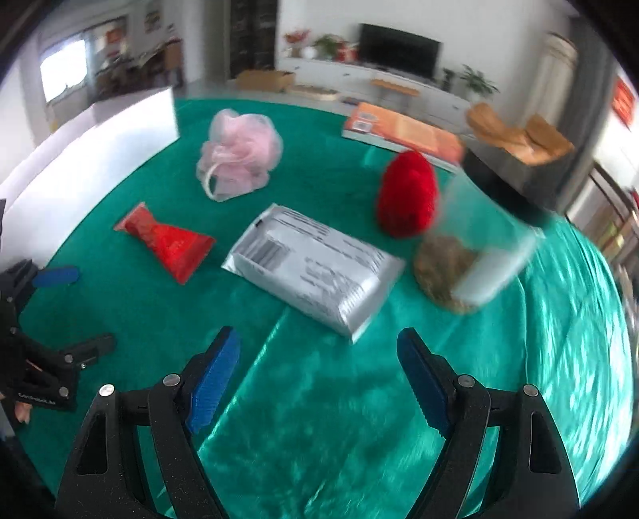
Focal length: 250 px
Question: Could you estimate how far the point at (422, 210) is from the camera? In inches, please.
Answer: Around 7.4 inches.

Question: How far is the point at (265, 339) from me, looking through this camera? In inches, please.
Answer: That's 6.1 inches.

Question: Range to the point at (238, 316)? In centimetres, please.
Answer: Close to 16.4 centimetres.

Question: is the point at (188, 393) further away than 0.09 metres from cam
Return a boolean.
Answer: false

